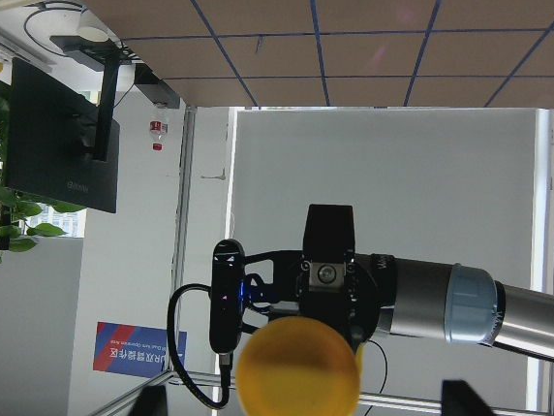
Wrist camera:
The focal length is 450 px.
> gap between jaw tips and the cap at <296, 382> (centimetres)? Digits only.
0.9
